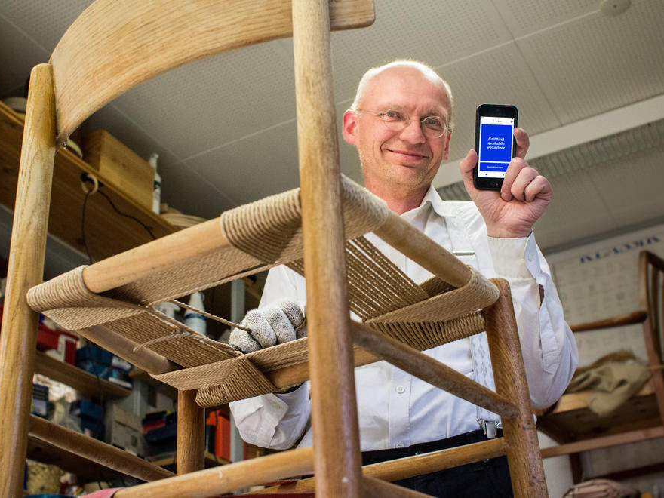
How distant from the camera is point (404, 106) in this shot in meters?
1.51

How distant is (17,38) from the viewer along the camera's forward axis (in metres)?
2.72

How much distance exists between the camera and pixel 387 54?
9.67 feet

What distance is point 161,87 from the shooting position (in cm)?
299

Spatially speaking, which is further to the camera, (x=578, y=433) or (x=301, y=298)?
(x=578, y=433)

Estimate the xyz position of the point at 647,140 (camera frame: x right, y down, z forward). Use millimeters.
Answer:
(1415, -486, 3417)

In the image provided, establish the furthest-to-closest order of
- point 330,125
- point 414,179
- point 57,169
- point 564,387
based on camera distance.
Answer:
point 57,169 > point 414,179 > point 564,387 > point 330,125

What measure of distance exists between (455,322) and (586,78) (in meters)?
2.55

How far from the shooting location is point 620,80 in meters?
3.16

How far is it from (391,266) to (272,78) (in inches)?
93.7

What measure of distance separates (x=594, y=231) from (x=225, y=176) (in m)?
2.14

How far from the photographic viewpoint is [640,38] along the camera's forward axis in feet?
9.73

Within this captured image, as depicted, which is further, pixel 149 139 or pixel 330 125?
pixel 149 139

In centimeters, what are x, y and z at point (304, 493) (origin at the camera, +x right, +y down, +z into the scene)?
(-3, 23, 72)

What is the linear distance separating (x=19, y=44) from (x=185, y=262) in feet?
7.94

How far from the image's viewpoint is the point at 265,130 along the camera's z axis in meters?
3.25

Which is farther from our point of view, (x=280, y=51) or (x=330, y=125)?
(x=280, y=51)

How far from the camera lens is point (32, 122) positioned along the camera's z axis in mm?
919

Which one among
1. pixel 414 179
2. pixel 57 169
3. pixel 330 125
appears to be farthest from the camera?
pixel 57 169

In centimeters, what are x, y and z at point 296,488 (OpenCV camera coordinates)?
(-5, 31, 99)

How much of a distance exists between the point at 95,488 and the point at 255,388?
2.41 meters

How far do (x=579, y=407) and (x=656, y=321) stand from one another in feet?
1.53

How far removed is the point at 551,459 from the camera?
4.06m
